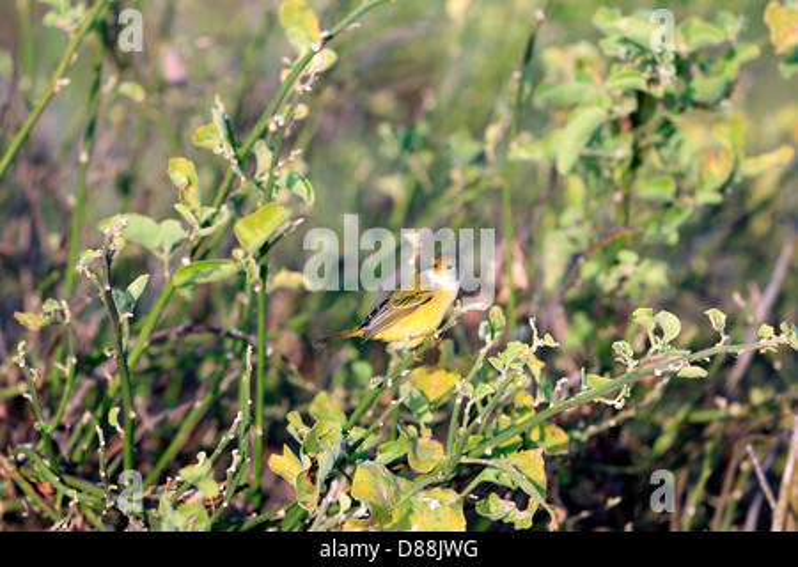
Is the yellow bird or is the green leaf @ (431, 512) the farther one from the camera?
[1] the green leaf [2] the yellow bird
2
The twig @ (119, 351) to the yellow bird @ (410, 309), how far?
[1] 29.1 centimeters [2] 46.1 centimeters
1
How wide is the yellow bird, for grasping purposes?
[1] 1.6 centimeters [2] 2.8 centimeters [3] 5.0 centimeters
3
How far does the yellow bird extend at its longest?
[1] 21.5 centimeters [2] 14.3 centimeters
2
